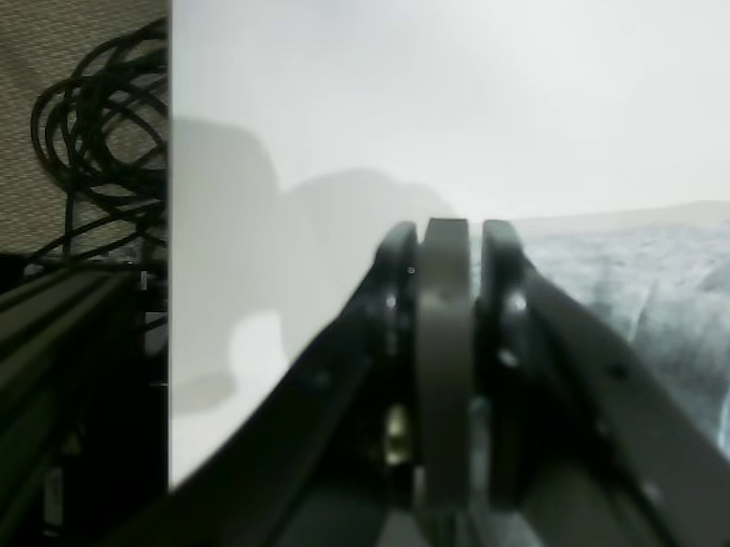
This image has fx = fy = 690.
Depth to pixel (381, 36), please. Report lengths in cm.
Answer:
~17.1 cm
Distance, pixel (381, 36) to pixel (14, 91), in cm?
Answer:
~73.5 cm
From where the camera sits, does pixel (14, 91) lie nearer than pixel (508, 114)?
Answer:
No
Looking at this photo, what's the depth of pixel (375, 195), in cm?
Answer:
~17.5 cm
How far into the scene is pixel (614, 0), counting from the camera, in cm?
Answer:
~17.7 cm
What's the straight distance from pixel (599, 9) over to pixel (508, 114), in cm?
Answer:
~3.8 cm
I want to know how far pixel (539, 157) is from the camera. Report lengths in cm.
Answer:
~17.9 cm
